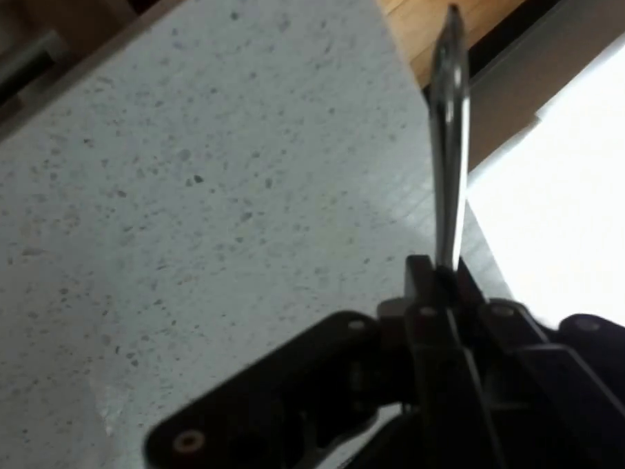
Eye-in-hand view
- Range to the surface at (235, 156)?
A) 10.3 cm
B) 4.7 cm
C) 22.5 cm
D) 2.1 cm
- C)
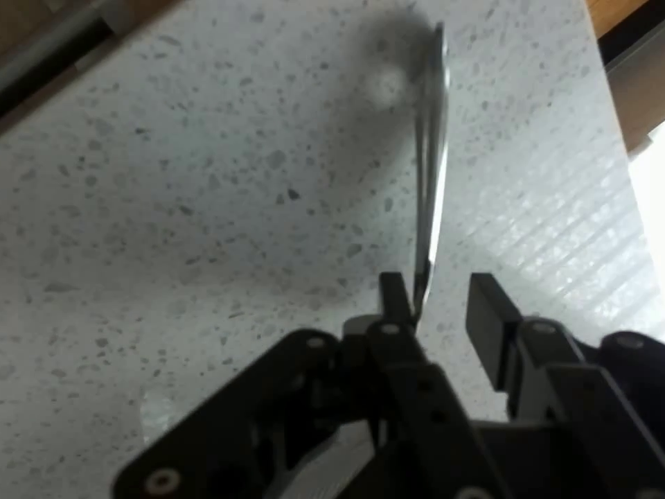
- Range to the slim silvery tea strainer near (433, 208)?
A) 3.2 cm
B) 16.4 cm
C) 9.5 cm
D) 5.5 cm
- B)
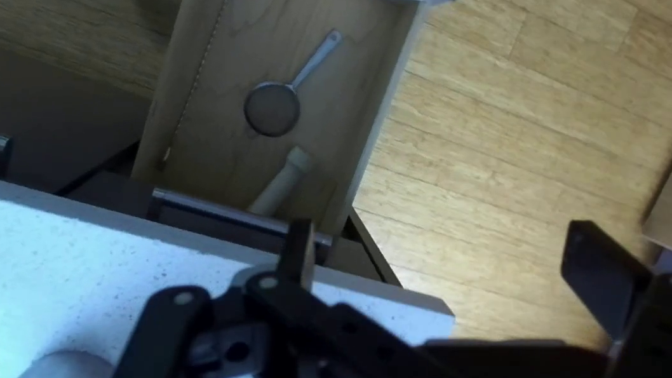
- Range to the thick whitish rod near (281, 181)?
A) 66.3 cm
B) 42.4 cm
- A)
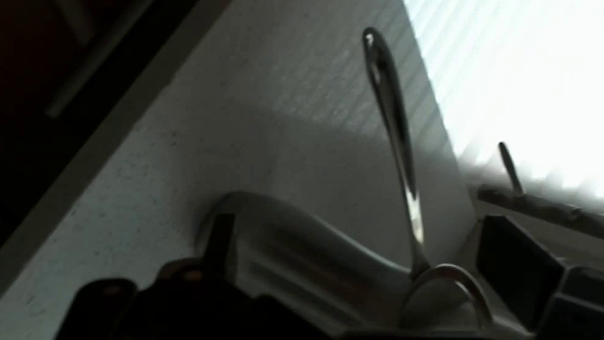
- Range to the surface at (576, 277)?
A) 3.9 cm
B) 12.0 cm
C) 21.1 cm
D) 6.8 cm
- B)
